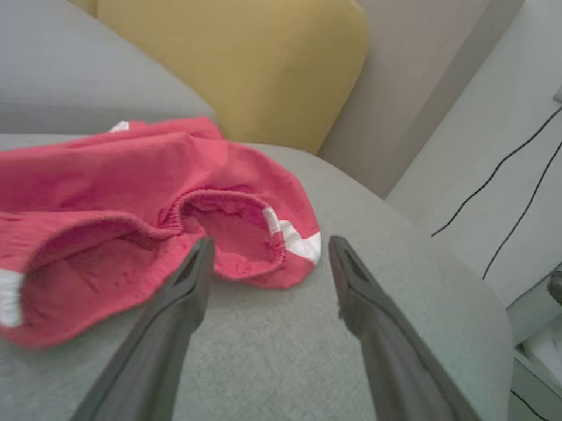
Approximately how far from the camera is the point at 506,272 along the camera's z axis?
0.849 m

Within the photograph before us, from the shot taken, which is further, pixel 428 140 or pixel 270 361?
pixel 428 140

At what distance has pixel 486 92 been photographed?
830mm

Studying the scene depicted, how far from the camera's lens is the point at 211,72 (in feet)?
2.241

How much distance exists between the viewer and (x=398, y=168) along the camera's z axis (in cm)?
93.3

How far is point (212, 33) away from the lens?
66.8cm

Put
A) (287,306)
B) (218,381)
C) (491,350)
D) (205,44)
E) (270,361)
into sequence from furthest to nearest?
(205,44) → (491,350) → (287,306) → (270,361) → (218,381)

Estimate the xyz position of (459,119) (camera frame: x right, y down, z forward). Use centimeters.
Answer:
(53.5, -27.3, 88.0)

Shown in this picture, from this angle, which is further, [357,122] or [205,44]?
[357,122]

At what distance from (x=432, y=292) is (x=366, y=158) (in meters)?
0.536

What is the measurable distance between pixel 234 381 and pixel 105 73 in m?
0.596

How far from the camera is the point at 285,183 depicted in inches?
10.28

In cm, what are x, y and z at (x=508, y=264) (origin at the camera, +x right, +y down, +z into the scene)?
(67.1, 16.0, 84.3)

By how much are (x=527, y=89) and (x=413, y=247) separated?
66.4cm

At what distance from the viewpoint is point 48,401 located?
110 millimetres

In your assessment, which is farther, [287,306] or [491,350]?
[491,350]

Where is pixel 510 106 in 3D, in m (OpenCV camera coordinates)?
(0.631, -0.286, 0.798)

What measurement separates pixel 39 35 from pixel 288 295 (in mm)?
686

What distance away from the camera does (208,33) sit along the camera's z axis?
674mm

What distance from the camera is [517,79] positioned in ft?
2.561

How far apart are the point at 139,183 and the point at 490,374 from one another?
1.244 ft

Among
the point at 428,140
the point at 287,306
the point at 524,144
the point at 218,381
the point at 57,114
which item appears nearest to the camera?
the point at 218,381

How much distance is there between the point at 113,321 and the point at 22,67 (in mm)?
477
